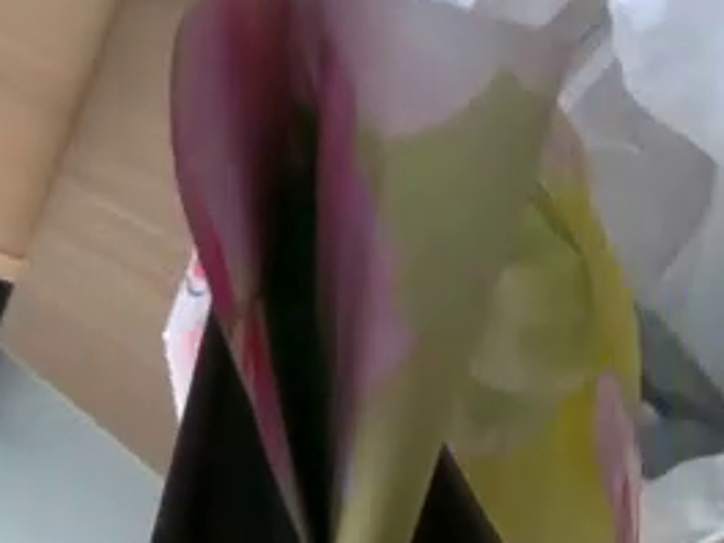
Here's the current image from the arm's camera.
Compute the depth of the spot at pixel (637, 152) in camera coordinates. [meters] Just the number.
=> 0.388
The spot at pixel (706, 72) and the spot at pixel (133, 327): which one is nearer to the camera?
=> spot at pixel (706, 72)
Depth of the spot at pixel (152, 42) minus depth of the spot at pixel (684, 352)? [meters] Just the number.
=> 0.242
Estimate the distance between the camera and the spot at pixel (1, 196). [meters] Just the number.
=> 0.623
